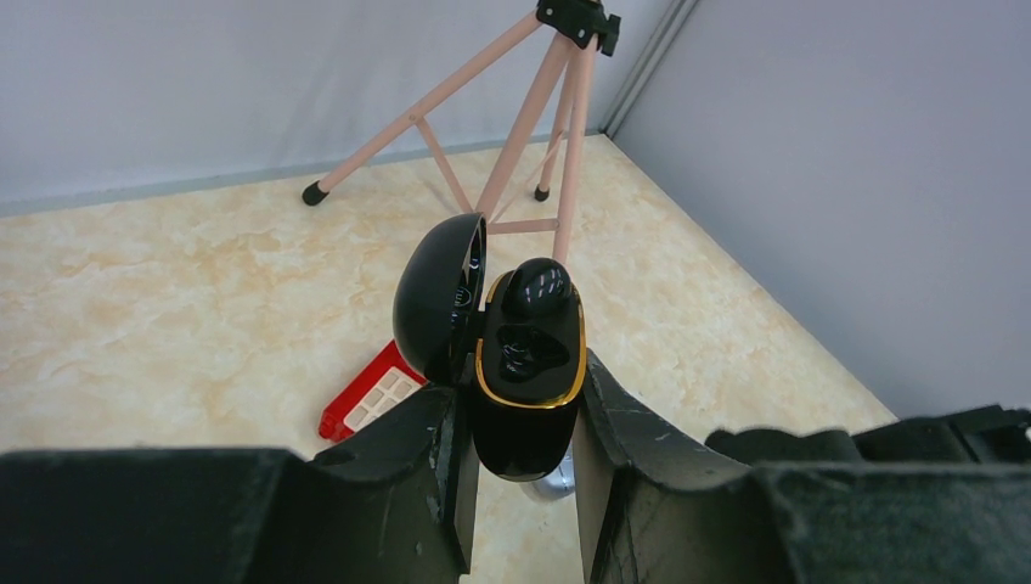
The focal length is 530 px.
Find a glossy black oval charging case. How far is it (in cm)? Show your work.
Pixel: (506, 349)
Endpoints: (426, 235), (572, 431)
Size in the image = sqrt((572 - 426)^2 + (431 - 235)^2) = 244 px
Real size: about 5.1 cm
Depth = focal length * real size / size in the image = 530 * 5.1 / 244 = 11.1 cm
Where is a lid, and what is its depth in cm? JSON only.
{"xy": [438, 295], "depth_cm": 10.0}
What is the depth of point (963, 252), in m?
0.691
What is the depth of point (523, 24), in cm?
42.7
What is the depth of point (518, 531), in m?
0.420
